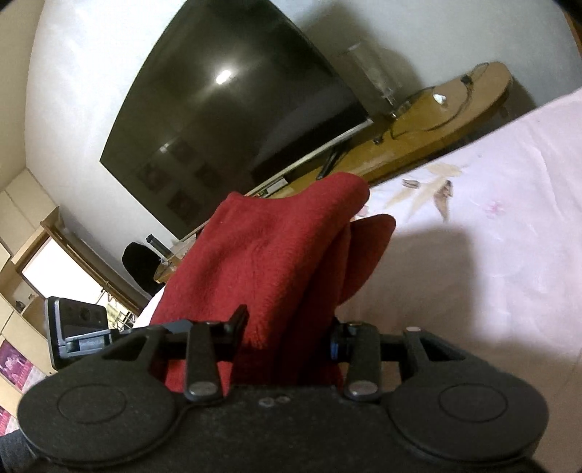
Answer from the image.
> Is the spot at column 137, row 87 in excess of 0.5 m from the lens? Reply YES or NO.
YES
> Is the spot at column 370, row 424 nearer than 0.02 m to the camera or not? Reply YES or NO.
NO
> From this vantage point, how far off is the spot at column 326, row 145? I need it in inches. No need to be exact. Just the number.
33
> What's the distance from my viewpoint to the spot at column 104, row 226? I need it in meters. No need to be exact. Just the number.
2.05
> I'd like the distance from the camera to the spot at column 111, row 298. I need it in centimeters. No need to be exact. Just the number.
270
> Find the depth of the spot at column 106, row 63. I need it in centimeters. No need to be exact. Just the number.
101
